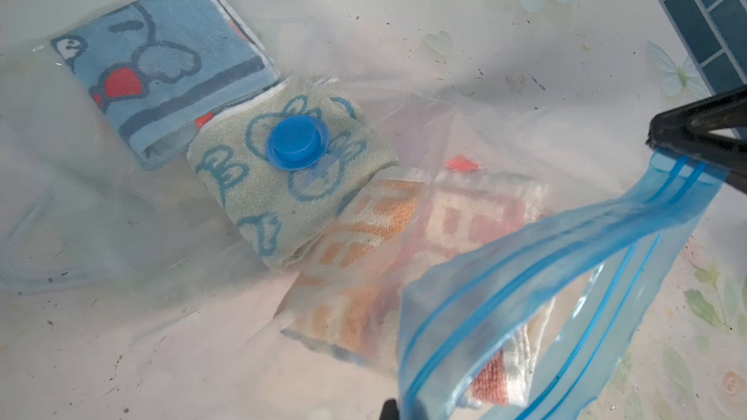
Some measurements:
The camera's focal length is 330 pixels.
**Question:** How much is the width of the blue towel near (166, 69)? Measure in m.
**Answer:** About 0.145 m

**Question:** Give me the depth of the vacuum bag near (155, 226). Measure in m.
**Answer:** About 0.265 m

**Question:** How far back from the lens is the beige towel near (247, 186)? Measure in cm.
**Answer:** About 27.9 cm

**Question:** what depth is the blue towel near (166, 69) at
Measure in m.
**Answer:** About 0.297 m

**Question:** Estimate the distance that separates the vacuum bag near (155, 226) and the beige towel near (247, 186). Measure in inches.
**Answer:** About 3.0 in

